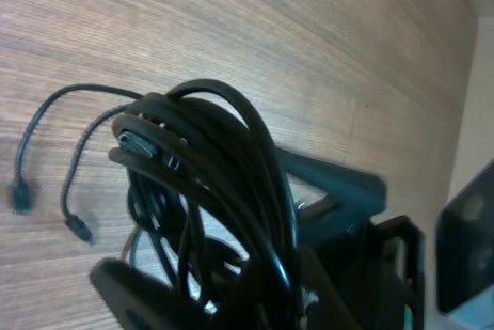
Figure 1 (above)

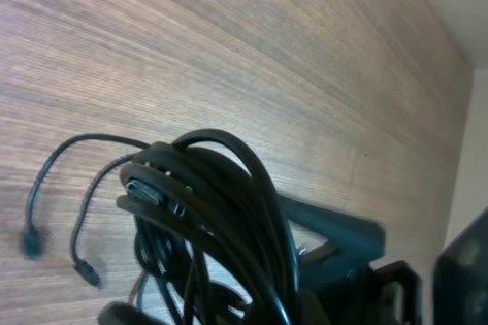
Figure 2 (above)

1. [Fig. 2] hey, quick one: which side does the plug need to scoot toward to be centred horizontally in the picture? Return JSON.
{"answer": "right"}
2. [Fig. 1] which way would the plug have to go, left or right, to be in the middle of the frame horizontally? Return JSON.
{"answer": "right"}
